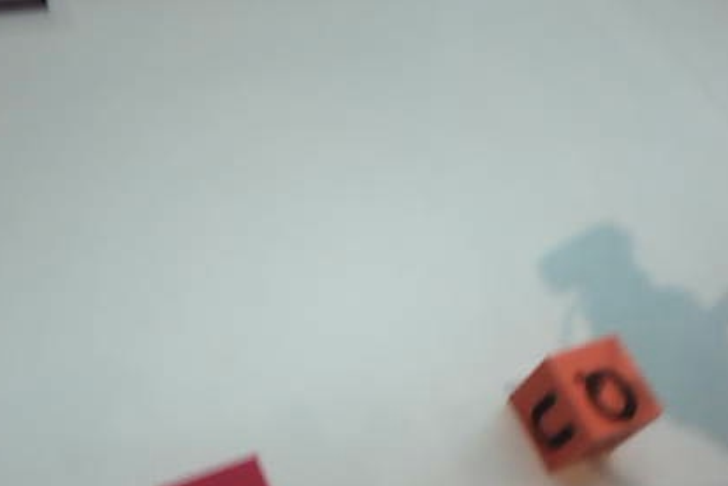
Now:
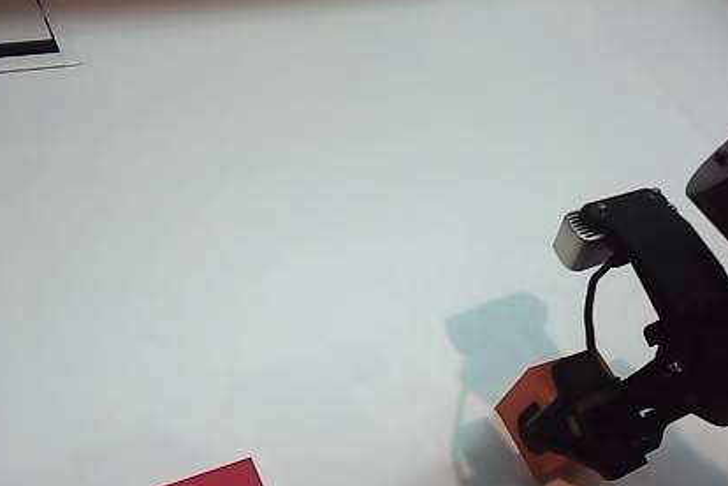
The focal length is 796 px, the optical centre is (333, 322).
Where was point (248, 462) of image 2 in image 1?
[252, 461]
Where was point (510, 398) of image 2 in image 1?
[526, 388]
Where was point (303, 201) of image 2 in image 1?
[307, 176]
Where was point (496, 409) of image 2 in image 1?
[511, 400]
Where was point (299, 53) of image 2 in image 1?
[302, 15]
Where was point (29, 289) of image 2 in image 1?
[15, 270]
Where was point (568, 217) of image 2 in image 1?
moved
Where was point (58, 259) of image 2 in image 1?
[47, 237]
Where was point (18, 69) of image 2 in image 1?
[7, 26]
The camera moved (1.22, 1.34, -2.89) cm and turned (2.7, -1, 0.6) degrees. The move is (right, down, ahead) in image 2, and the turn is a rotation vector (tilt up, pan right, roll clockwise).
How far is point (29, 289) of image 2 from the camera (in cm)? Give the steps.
In image 1: (15, 270)
Lens distortion: small
Without the rotation = (15, 270) rotated by (-2.7, 1, -0.6) degrees = (31, 311)
Shift in y = 311 − 289 = 22 px
Pixels from centre = 311 − 322 = -11 px
Depth = (focal length × move down − pixels from centre × move ahead) ÷ shift = (796 × 1.34 − (-11) × (-2.89)) ÷ 22 = (1066.64 − 31.79) ÷ 22 = 1034.85 ÷ 22 = 47.0 cm
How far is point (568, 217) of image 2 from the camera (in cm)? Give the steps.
In image 1: it moved, so can't triangulate
Depth ≈ 41.8 cm
